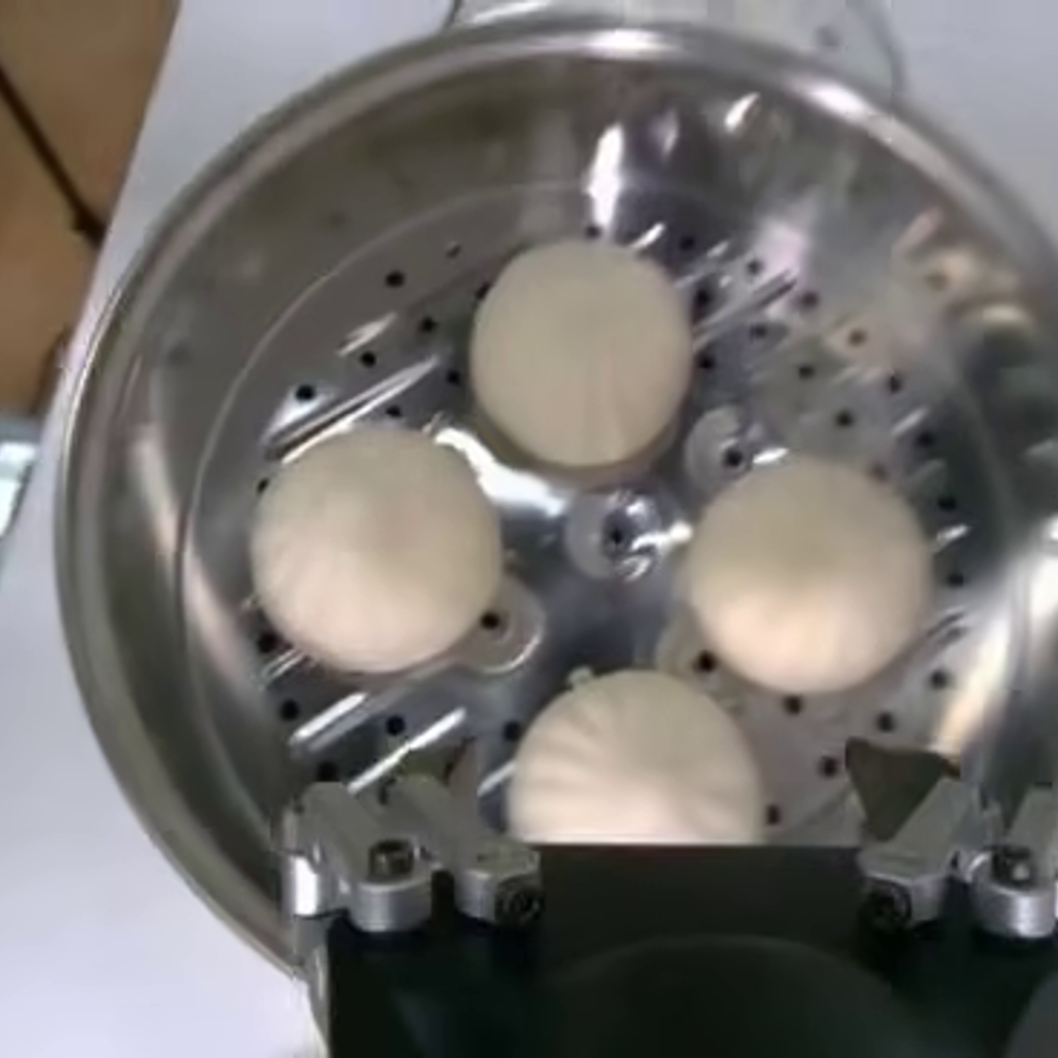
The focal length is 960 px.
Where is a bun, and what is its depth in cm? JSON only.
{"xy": [636, 771], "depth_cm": 26.6}
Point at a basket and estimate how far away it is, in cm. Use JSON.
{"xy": [1019, 432], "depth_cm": 30.0}
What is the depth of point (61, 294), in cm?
130.8
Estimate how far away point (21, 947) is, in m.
0.402
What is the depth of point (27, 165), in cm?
136.5
